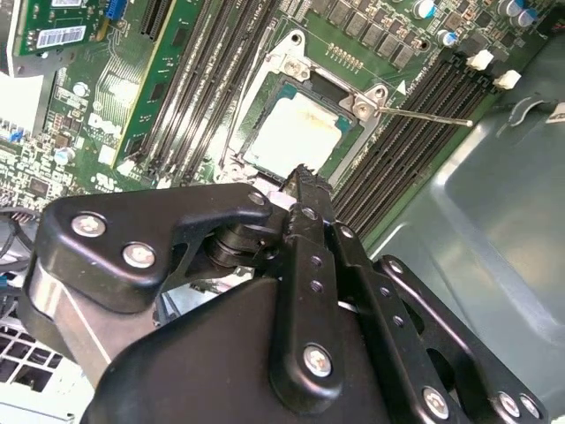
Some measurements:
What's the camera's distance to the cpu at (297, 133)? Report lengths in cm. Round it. I'd estimate 20 centimeters.
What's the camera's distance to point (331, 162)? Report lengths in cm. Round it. I'd estimate 22 centimeters.
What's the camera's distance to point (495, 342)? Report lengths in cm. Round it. I'd estimate 14 centimeters.
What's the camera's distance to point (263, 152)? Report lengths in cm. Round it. I'd estimate 21 centimeters.
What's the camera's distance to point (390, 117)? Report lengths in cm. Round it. I'd estimate 21 centimeters.
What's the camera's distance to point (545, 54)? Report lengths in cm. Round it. I'd estimate 19 centimeters.
